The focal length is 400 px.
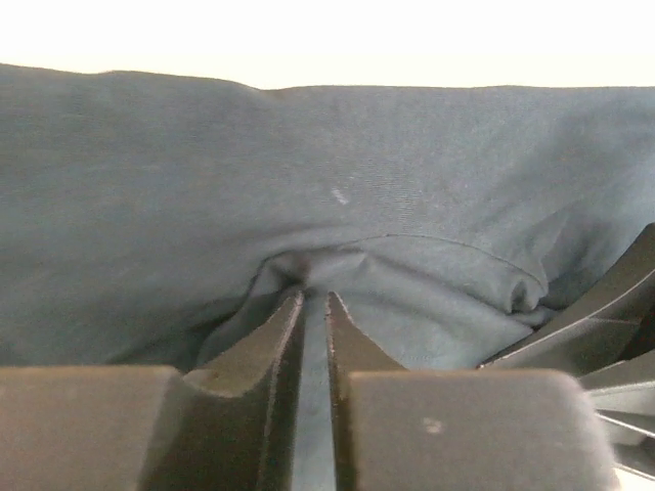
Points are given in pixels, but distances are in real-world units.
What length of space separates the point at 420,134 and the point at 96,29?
4.74 inches

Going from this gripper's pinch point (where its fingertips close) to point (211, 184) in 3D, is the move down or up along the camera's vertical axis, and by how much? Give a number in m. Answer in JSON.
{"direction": "up", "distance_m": 0.041}

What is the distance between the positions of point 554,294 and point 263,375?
8.66 inches

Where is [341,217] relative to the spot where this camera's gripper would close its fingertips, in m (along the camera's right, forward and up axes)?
(0.011, 0.010, 0.032)

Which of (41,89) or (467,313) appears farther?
(467,313)

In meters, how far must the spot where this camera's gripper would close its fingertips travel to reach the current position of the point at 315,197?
0.039

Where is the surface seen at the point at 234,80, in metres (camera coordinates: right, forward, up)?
(-0.032, 0.135, 0.057)

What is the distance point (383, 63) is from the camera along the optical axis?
160 mm

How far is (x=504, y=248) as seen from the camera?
207 mm

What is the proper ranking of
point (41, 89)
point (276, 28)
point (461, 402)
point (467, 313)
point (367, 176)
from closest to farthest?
point (461, 402)
point (41, 89)
point (276, 28)
point (367, 176)
point (467, 313)

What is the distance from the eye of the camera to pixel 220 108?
131mm

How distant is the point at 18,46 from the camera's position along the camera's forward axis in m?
0.108

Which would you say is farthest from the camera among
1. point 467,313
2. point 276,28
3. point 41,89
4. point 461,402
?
point 467,313

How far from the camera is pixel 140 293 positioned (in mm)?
130

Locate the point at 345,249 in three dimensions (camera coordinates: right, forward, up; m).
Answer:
(0.006, 0.164, 0.001)

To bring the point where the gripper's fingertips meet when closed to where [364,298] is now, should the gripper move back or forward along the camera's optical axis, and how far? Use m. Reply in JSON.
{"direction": "forward", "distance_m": 0.023}

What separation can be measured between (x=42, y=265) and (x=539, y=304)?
9.50 inches

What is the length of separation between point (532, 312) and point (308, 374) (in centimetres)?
13.9

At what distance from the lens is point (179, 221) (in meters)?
0.132

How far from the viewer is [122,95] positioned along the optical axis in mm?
117

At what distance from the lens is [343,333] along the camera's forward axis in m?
0.101

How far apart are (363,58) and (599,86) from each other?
157mm

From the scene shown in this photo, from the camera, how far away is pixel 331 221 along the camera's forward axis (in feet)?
0.517

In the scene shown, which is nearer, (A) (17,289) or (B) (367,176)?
(A) (17,289)

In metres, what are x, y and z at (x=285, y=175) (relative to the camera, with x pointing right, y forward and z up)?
(-0.016, 0.145, 0.027)

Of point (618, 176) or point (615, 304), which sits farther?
point (618, 176)

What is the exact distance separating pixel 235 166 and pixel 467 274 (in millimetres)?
122
